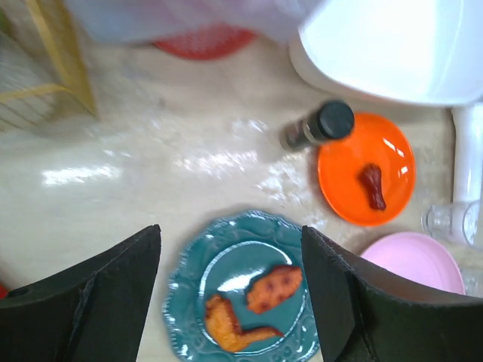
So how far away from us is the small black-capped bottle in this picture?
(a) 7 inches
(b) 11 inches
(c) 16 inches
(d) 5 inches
b
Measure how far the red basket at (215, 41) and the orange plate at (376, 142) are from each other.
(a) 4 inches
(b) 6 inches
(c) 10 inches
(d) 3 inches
c
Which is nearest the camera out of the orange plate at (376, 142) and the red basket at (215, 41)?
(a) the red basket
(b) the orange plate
a
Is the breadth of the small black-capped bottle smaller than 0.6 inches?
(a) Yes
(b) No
b
